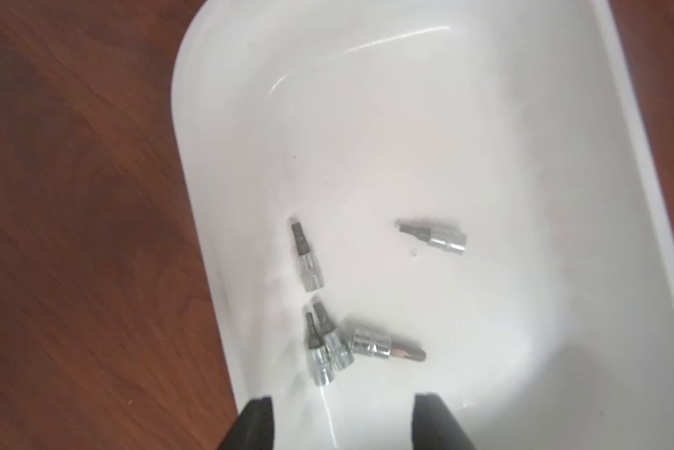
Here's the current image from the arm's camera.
Question: How far left or right should I steer the arm to line up with the white storage box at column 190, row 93? Use centimeters. Round it.
Answer: left by 7

Question: Give the along-axis distance from the fingertip plane to the white storage box. Use centimeters. Round it. Leave out the unit.
Answer: 9

Question: What vertical jog, in the gripper frame, puts the fingertips in line with the white storage box? Use centimeters. Round it.
Answer: up by 5

